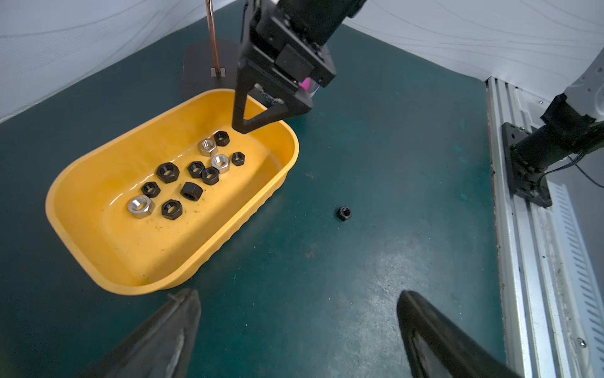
Prompt: What's the spacing between the jaw tips and the nut near 141,206?
Response: 25.8 cm

